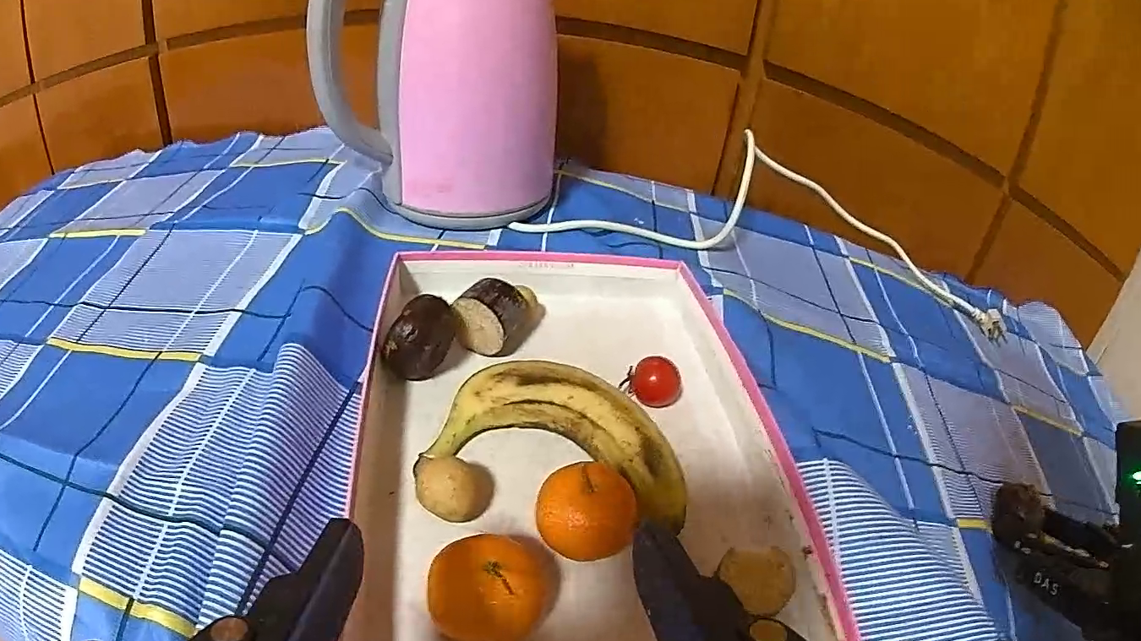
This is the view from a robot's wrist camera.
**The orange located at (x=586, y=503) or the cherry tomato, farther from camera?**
The cherry tomato.

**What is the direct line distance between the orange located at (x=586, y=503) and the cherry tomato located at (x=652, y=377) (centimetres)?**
Approximately 9.8 cm.

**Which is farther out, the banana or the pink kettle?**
The pink kettle.

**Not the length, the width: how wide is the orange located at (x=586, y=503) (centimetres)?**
Approximately 3.9 cm.

